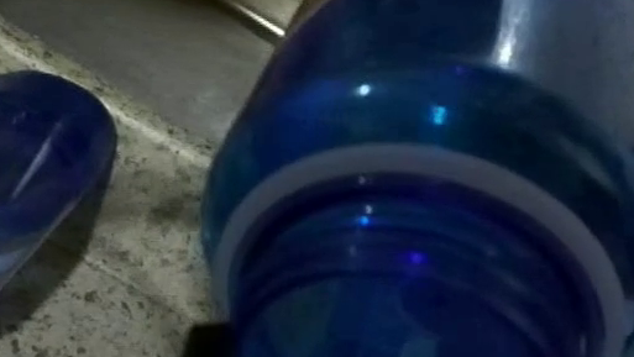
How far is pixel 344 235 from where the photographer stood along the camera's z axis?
0.146 metres

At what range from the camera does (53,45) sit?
1.662 ft

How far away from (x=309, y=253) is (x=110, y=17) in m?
0.433

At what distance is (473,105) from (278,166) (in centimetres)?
3.3

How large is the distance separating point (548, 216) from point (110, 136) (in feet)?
1.245

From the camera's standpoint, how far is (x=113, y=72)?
0.512 metres

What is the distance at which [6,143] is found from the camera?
0.436 metres

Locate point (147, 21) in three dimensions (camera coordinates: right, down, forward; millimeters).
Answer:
(-104, -96, 566)

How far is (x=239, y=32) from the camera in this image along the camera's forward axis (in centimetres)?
60.2

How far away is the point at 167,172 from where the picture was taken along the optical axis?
1.665 feet

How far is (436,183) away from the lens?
145mm

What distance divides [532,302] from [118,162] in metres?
0.396

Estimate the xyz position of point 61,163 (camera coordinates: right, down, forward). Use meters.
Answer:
(-0.127, -0.007, 0.451)

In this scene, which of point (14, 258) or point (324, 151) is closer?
point (324, 151)

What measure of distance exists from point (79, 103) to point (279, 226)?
13.77 inches

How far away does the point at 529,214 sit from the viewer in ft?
0.474

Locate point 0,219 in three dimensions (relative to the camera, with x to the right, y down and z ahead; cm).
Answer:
(-14.5, 1.9, 41.4)

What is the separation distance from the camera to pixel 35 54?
0.493 metres

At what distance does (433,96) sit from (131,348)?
427 mm
